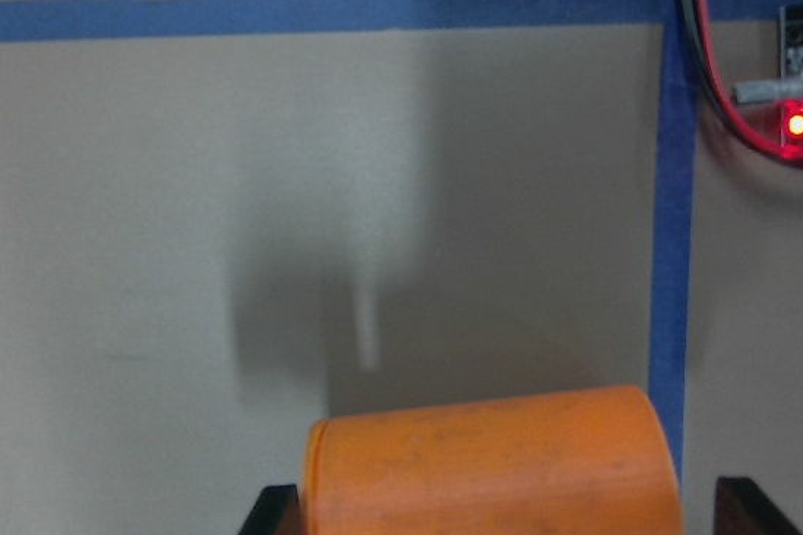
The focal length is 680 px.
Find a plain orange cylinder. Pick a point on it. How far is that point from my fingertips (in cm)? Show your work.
Where the fingertips would meet: pixel (501, 497), depth ≈ 16.0 cm
Plain orange cylinder: pixel (543, 496), depth ≈ 14.3 cm
Ahead = object depth − fingertip depth = 14.3 − 16.0 = -1.7 cm
Right of the fingertips ≈ 0.7 cm
Down from the fingertips ≈ -0.7 cm
Total distance = √(ahead² + right² + down²) = √((-1.7)² + 0.7² + (-0.7)²) = 2.0 cm
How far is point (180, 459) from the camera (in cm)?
18.4
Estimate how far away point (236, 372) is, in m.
0.180
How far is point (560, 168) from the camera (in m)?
0.172
